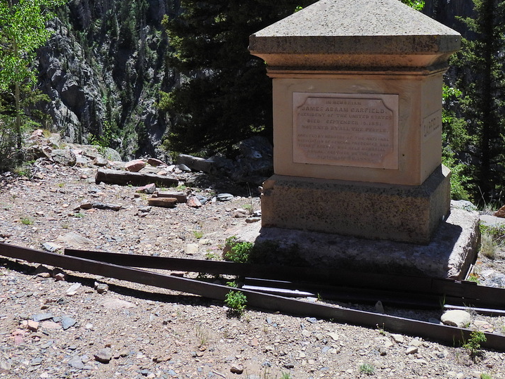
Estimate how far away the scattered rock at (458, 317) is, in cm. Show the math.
Edges: (441, 315), (471, 321)
True span ≈ 23.6 cm
Apparent span = sqrt((471 - 441)^2 + (321 - 315)^2) = 31 px
Focal length ≈ 620 px
Distance from the camera = focal length * true span / apparent span = 620 * 23.6 / 31 = 472.0 cm
